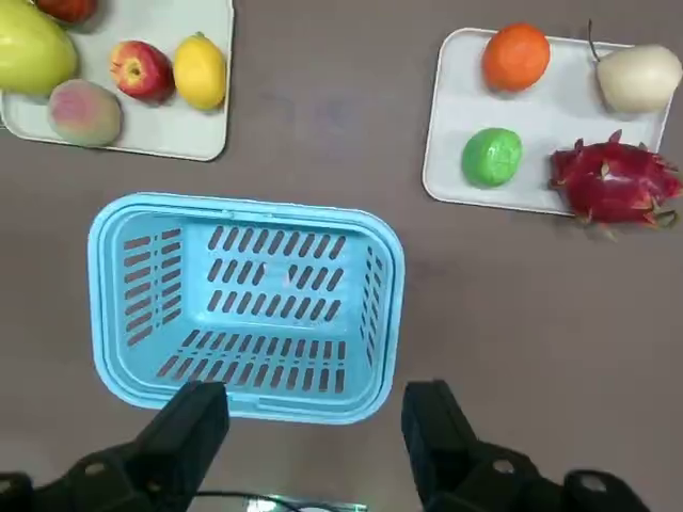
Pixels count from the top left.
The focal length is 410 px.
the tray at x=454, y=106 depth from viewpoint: 54 cm.
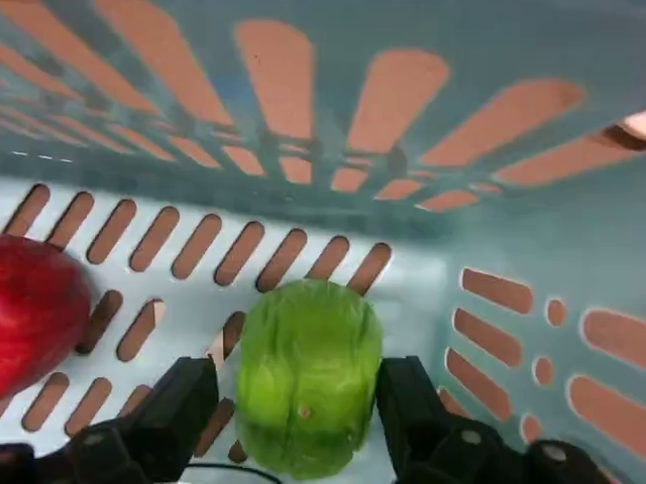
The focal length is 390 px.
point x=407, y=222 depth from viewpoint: 20 cm.
